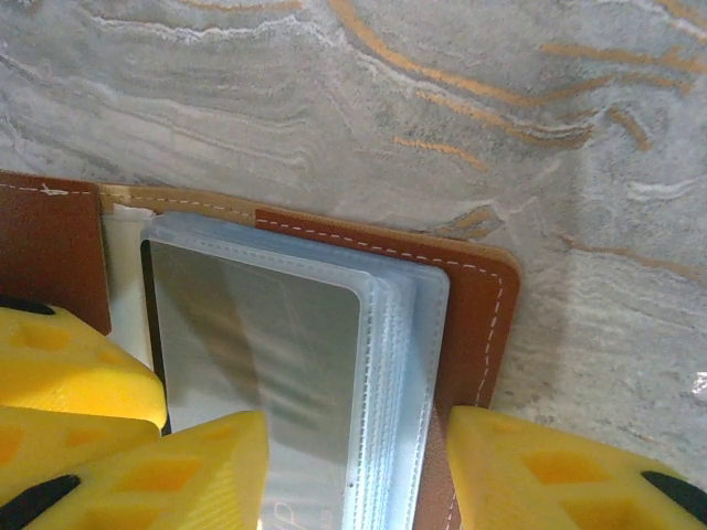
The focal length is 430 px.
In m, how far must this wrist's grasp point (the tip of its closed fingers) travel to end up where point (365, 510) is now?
0.019

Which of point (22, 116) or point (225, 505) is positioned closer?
point (225, 505)

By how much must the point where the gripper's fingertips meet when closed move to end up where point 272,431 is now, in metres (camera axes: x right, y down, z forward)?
(-0.020, 0.002, 0.003)

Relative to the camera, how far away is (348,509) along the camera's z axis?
0.094m

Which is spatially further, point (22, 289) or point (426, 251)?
point (22, 289)

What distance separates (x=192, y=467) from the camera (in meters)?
0.070

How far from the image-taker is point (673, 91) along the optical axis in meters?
0.064

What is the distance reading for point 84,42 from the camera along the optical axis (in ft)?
0.353

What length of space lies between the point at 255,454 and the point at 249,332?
0.94 inches

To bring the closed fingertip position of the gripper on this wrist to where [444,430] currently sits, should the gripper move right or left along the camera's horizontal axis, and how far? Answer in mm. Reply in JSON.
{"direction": "right", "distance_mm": 19}

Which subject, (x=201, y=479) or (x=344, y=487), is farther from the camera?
(x=344, y=487)

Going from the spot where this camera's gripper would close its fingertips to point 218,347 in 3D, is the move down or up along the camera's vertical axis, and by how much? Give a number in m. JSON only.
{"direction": "up", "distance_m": 0.017}

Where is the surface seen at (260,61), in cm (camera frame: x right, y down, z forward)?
(-2.0, -4.3, 9.0)

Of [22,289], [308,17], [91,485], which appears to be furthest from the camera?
[22,289]

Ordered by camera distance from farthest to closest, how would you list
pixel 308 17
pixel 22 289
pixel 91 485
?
1. pixel 22 289
2. pixel 308 17
3. pixel 91 485

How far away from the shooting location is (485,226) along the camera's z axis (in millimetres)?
81

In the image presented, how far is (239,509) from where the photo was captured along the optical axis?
0.239 ft

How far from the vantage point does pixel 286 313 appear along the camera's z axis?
0.084 metres

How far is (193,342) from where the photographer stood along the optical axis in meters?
0.098

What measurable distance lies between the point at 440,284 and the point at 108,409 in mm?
80

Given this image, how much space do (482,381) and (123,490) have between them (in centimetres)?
6.6

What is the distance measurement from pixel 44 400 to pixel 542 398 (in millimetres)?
105

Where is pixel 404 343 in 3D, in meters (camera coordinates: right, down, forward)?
(0.010, 0.015, 0.084)

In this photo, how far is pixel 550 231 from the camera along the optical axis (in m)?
0.077

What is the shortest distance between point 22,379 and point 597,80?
121 mm

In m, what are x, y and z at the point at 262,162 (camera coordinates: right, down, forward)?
(-0.021, -0.023, 0.097)
